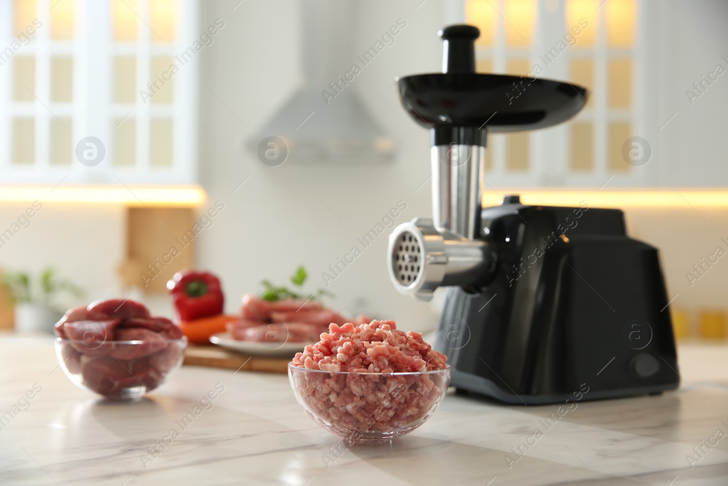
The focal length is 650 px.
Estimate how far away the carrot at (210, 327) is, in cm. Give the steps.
Edges: (180, 328), (238, 318)
Real size ~ 12.8 cm
Size in pixels = sqrt((238 - 180)**2 + (328 - 318)**2) = 59 px
Depth = focal length * real size / size in pixels = 650 * 12.8 / 59 = 141.0 cm
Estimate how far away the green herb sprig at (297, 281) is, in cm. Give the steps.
Edges: (261, 297), (332, 293)
Real size ~ 14.9 cm
Size in pixels = sqrt((332 - 261)**2 + (297 - 293)**2) = 71 px
Depth = focal length * real size / size in pixels = 650 * 14.9 / 71 = 136.4 cm
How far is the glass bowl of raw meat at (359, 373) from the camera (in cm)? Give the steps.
Edges: (289, 380), (449, 380)
Real size ~ 15.0 cm
Size in pixels = 449 - 289 = 160 px
Depth = focal length * real size / size in pixels = 650 * 15.0 / 160 = 60.9 cm
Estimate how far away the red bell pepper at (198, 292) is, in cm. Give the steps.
Edges: (166, 287), (221, 287)
Real size ~ 13.2 cm
Size in pixels = 221 - 166 = 55 px
Depth = focal length * real size / size in pixels = 650 * 13.2 / 55 = 156.0 cm
